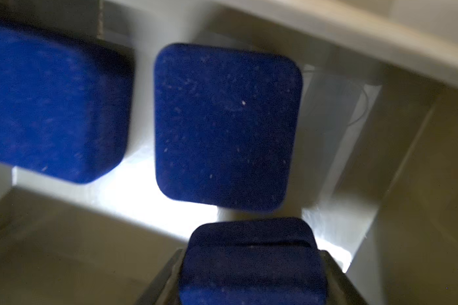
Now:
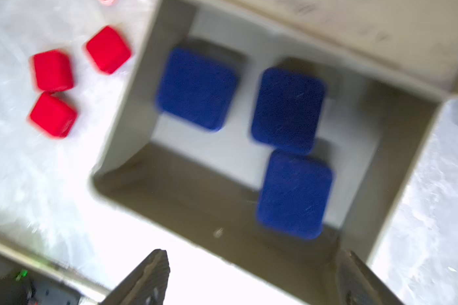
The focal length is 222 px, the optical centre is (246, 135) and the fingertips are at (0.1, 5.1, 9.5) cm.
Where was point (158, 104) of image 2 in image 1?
out of view
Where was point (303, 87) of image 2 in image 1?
[252, 82]
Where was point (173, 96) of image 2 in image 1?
out of view
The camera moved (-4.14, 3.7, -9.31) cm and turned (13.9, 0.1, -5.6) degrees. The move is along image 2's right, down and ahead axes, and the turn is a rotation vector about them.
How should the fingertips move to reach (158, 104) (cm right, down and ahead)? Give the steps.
Same point in image 1: out of view, so can't triangulate
Estimated depth ≈ 17.9 cm
Right of the camera ≈ -7.2 cm
Down from the camera ≈ -2.3 cm
Offset = (right, down, depth) - fingertips = (-7.2, -2.3, 17.9) - (0.1, 5.1, 9.5) = (-7.3, -7.4, 8.4) cm
Between the fingers? no
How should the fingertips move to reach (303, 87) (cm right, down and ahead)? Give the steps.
Same point in image 1: (252, 82)
Lens distortion: small
Without the rotation = (252, 82) rotated by (-13.9, -0.1, 5.6) degrees = (254, 138)
Disparity in y = 138 - 87 = 51 px
Pixels from centre = 138 - 135 = 3 px
Depth = (focal length × move down - pixels from centre × move ahead) / disparity = (222 × 3.7 - 3 × (-9.31)) / 51 = (821.4 - (-27.93)) / 51 = 849.33 / 51 = 16.7 cm
Right of the camera ≈ 4.2 cm
Down from the camera ≈ -3.3 cm
Offset = (right, down, depth) - fingertips = (4.2, -3.3, 16.7) - (0.1, 5.1, 9.5) = (4.1, -8.4, 7.2) cm
Between the fingers? no
